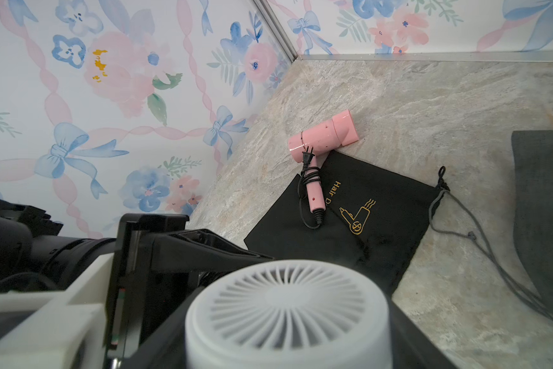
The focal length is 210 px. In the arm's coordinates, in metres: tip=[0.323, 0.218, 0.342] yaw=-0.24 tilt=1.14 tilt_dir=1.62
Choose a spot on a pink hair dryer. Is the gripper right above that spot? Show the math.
Pink hair dryer: pixel (321, 139)
Going straight down, the gripper lands at: (292, 299)
Gap right in the image: about -0.084 m (measured in the arm's xy plane; from this camera angle, the point appears right of the landing spot)
Gap up in the image: about 0.346 m
Image right, in the arm's axes = (cos(yaw), sin(yaw)) = (cos(-0.24), sin(-0.24)) = (0.971, -0.238)
Image up, in the arm's axes = (-sin(yaw), cos(yaw)) = (0.238, 0.971)
Move = gap right * image right + gap up * image up = -0.084 * (0.971, -0.238) + 0.346 * (0.238, 0.971) = (0.001, 0.356) m
Target = tip + move = (0.323, 0.218) + (0.001, 0.356) = (0.324, 0.574) m
Length of the move = sqrt(0.001^2 + 0.356^2) = 0.356 m
Lined up (within 0.02 m)? 0.356 >= 0.02, so no
